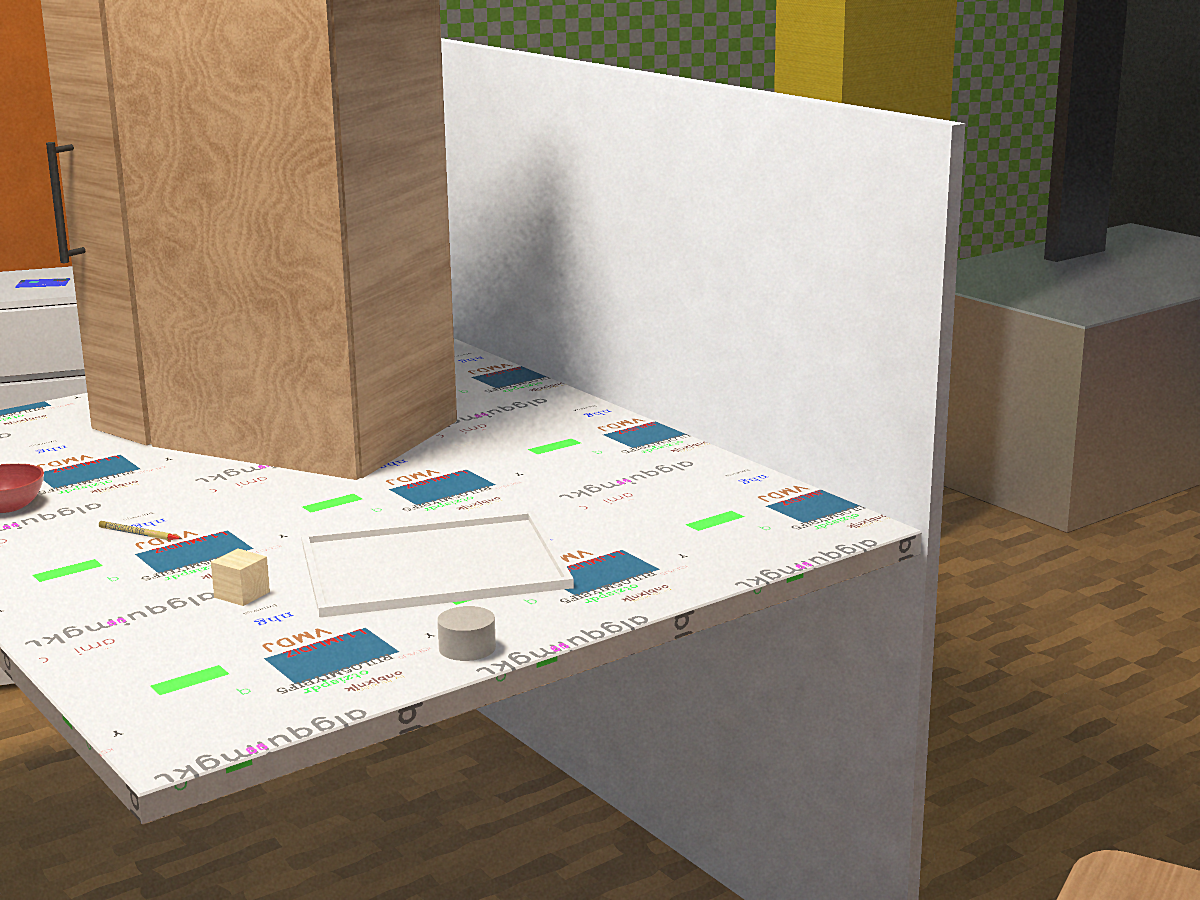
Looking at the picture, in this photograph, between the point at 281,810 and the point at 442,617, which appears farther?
the point at 281,810

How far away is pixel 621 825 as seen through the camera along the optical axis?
8.389ft

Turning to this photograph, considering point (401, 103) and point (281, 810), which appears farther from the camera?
point (281, 810)

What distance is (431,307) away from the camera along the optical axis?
221.5cm

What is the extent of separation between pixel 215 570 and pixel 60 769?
44.27 inches

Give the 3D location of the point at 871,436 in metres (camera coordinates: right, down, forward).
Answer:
(0.312, -0.015, 1.973)

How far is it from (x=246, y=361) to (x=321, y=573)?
0.400m

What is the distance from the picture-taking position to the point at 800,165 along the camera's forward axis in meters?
1.973

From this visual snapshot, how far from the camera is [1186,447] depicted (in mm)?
3765

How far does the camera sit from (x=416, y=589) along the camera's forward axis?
5.897 ft

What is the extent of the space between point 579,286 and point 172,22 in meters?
0.662

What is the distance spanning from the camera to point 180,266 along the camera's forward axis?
83.56 inches

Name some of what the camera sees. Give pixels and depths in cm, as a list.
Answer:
- cylinder (466, 633): 163.8 cm
- block (240, 577): 176.0 cm

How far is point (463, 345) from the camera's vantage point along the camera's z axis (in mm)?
2659

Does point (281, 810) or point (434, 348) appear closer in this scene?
point (434, 348)

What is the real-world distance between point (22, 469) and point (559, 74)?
2.849ft

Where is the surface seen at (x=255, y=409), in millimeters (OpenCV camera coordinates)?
(-430, -51, 2143)

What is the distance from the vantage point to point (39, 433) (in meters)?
2.290
